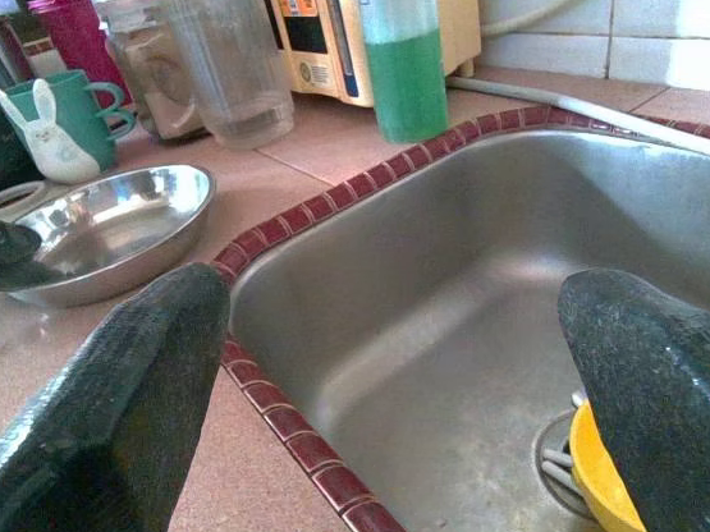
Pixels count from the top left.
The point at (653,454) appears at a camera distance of 7 centimeters.
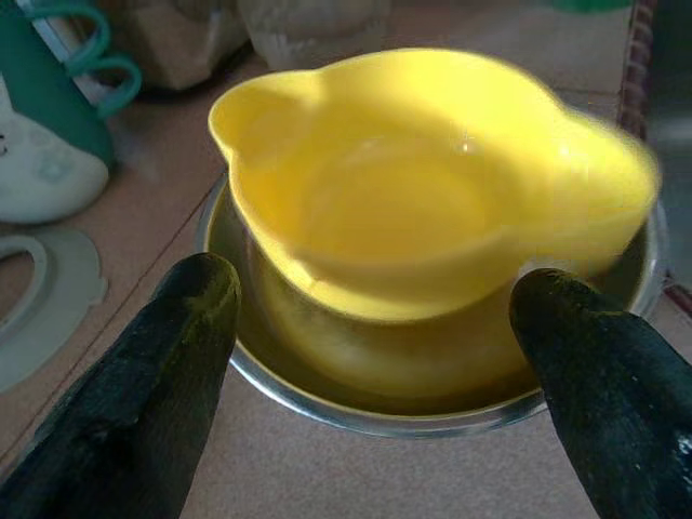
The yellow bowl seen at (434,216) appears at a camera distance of 17 centimeters.
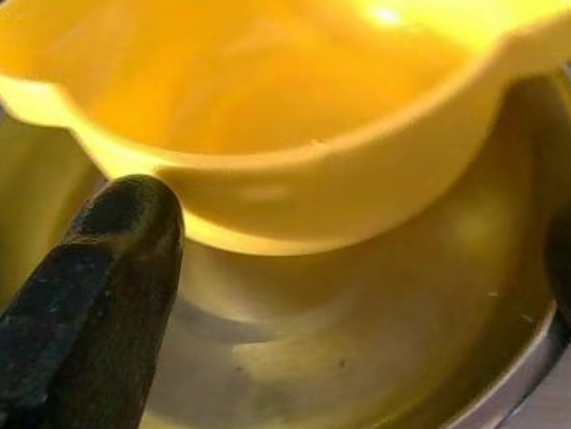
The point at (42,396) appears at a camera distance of 6 centimeters.
